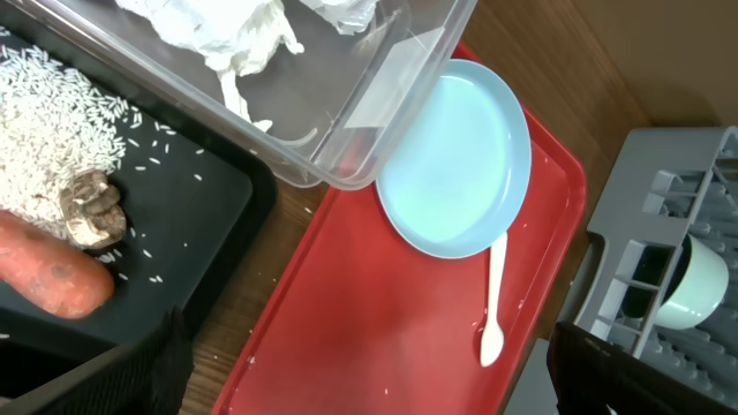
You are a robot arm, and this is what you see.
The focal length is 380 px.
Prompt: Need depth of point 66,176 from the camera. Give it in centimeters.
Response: 23.4

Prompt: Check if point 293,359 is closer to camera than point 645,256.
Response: yes

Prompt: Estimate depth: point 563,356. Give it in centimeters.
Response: 8.8

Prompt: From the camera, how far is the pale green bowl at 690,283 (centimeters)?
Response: 37.9

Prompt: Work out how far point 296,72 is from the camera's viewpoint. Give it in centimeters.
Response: 29.1

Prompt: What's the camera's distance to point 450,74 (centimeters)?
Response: 35.1

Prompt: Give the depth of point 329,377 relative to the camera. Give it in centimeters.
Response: 33.3

